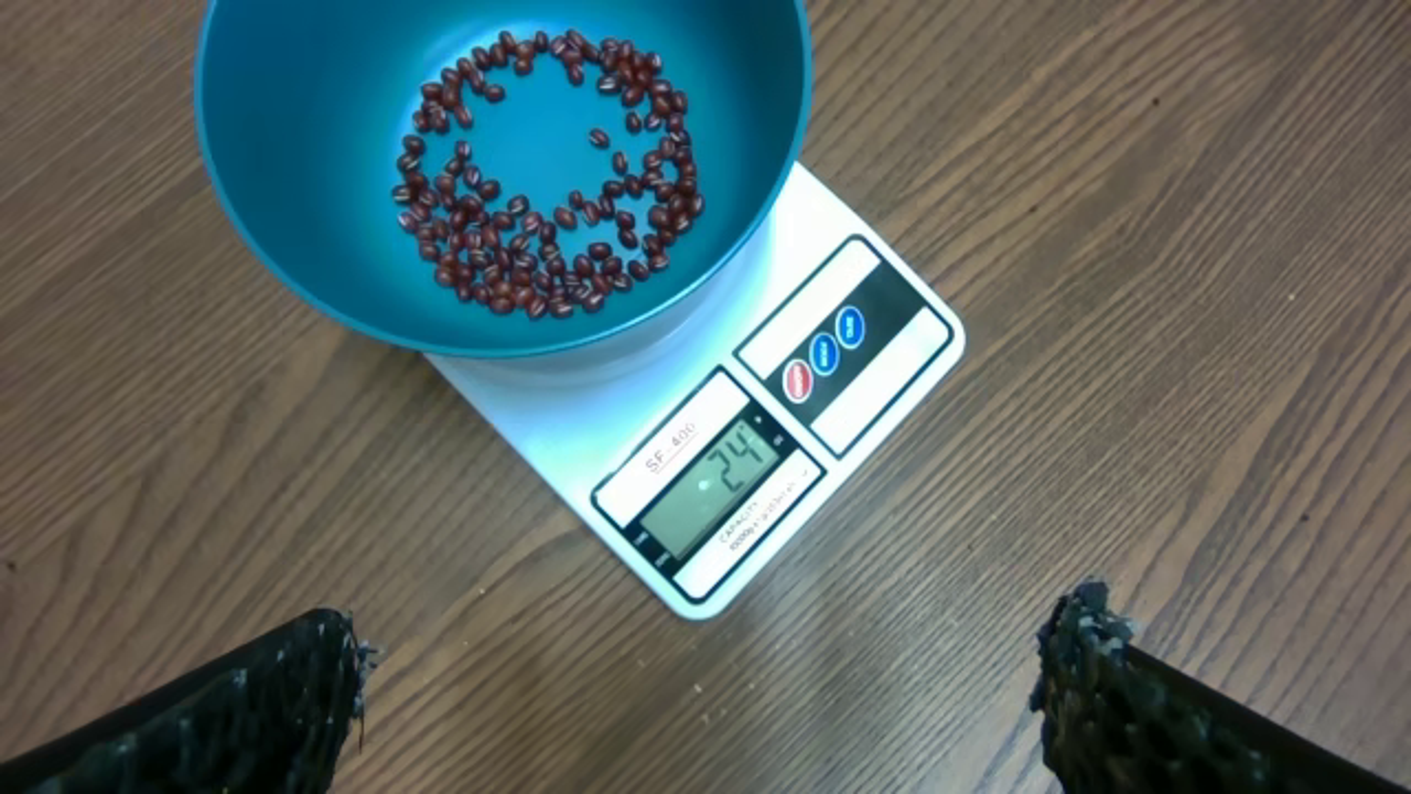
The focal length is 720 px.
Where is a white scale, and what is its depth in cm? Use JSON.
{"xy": [702, 422], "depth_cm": 25.9}
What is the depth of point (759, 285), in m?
0.267
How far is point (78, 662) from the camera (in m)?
0.261
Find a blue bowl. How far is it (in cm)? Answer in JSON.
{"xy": [316, 67], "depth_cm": 22.9}
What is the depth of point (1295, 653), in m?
0.267
